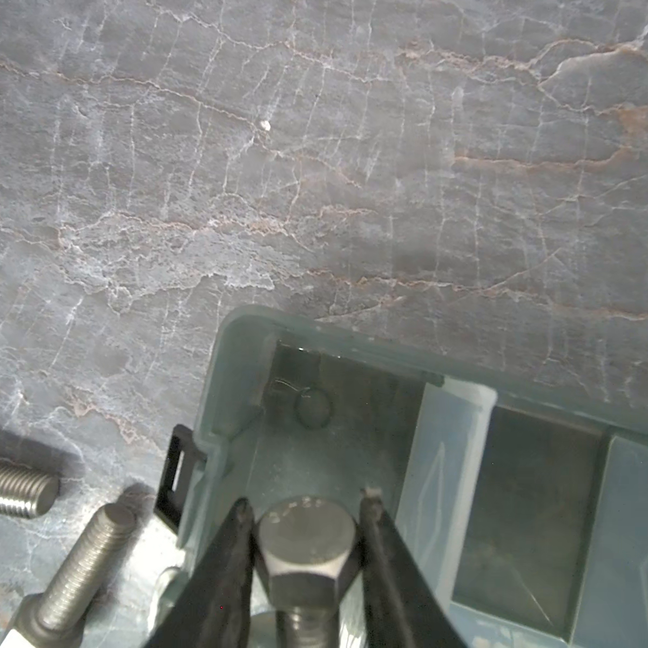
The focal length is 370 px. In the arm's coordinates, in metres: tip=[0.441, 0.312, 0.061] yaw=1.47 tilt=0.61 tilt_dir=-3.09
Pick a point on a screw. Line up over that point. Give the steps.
Screw: at (308, 552)
Spot straight below the gripper: (302, 523)
Gap right in the image ≈ 0.003 m
Gap up in the image ≈ 0.002 m
Image right, in the arm's axes = (cos(yaw), sin(yaw)) = (cos(1.47), sin(1.47)) = (0.101, 0.995)
Image up, in the arm's axes = (-sin(yaw), cos(yaw)) = (-0.995, 0.101)
Move = gap right · image right + gap up · image up = 0.003 · (0.101, 0.995) + 0.002 · (-0.995, 0.101) = (-0.002, 0.003) m
New position = tip + move = (0.441, 0.312) + (-0.002, 0.003) = (0.439, 0.315) m
Length of the move = √((-0.002)² + 0.003²) = 0.004 m
Lined up before the move (within 0.02 m)? 0.004 < 0.02, so yes
